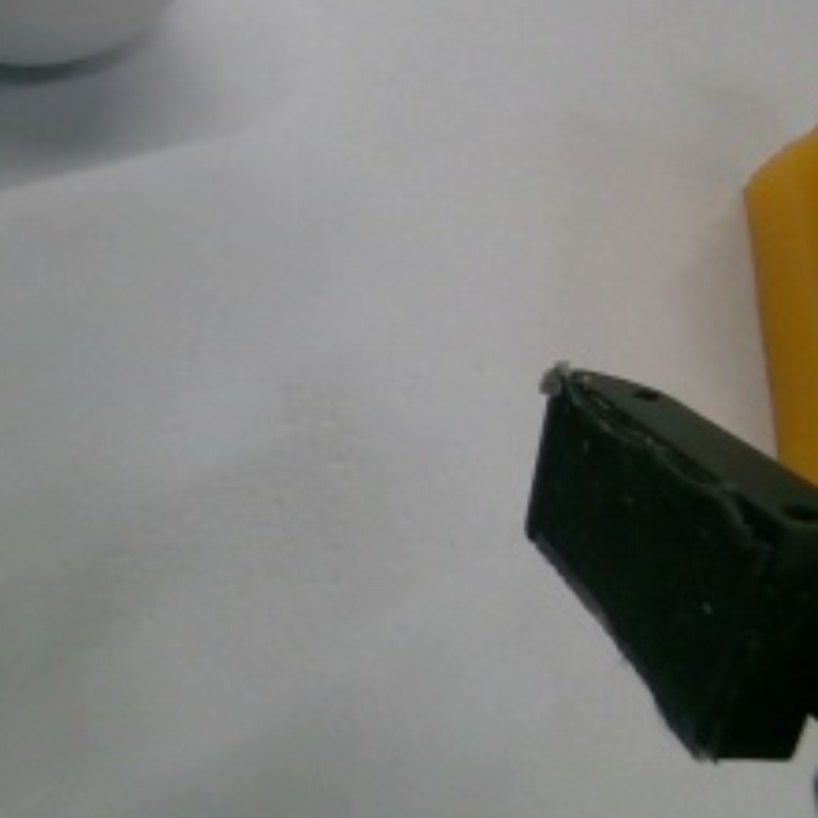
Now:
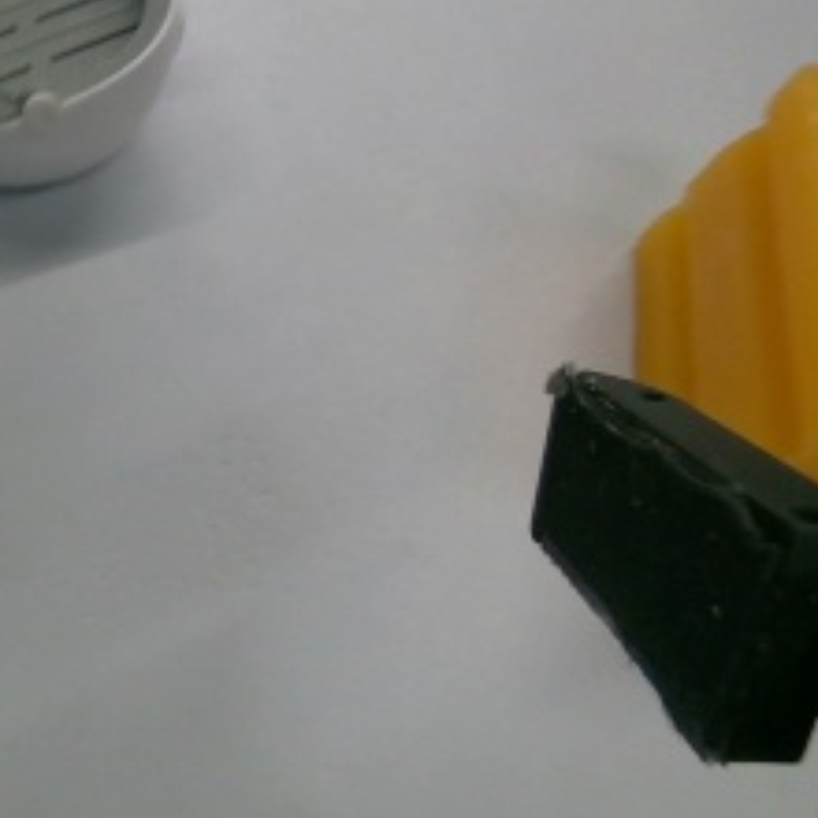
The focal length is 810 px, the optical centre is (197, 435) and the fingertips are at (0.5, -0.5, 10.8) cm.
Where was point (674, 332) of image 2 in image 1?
out of view
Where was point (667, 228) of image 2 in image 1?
[794, 162]
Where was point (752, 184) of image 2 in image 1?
out of view
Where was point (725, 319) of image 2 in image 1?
out of view
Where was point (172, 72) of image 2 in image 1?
out of view
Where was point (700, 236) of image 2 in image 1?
out of view
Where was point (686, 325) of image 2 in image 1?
out of view
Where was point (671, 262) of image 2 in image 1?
[807, 197]
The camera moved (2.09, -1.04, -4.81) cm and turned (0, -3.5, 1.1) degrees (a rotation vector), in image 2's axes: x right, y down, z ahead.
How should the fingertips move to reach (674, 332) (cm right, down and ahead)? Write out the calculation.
In image 1: out of view, so can't triangulate
Depth by eye: about 22.2 cm
Right of the camera = (x - centre x) * depth / focal length = (674 - 197) * 22.2 / 810 = 13.1 cm
Down from the camera = (y - centre y) * depth / focal length = (332 - 435) * 22.2 / 810 = -2.8 cm
Offset = (right, down, depth) - fingertips = (13.1, -2.8, 22.2) - (0.5, -0.5, 10.8) = (12.6, -2.3, 11.4) cm
If I closed now, would that point be between the fingertips? no
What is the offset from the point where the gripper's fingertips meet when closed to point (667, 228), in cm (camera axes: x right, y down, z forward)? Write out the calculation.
In image 1: (794, 162)
Lens distortion: small
With the camera's turn undone = (794, 162) rotated by (0, 3.5, -1.1) degrees = (868, 136)
Shift in x = 868 - 667 = 201 px
Pixels from centre = 868 - 197 = 671 px
Depth = (focal length * move right - pixels from centre * move ahead) / shift = (810 * 2.09 - 671 * (-4.81)) / 201 = (1692.9 - (-3227.51)) / 201 = 4920.41 / 201 = 24.5 cm
Right of the camera = (x - centre x) * depth / focal length = (667 - 197) * 24.5 / 810 = 14.2 cm
Down from the camera = (y - centre y) * depth / focal length = (228 - 435) * 24.5 / 810 = -6.3 cm
Offset = (right, down, depth) - fingertips = (14.2, -6.3, 24.5) - (0.5, -0.5, 10.8) = (13.7, -5.8, 13.7) cm
If I closed now, would that point be between the fingertips? no
